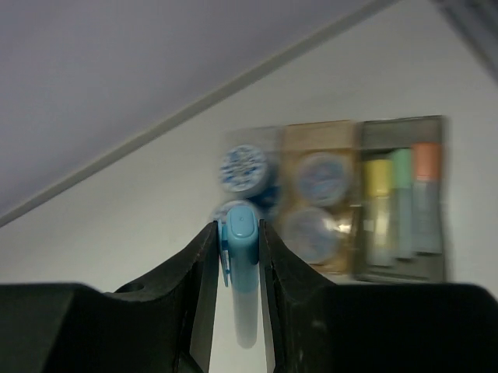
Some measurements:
> For a 1 cm opening, is the orange cap seen at x=426, y=151 narrow enough?
no
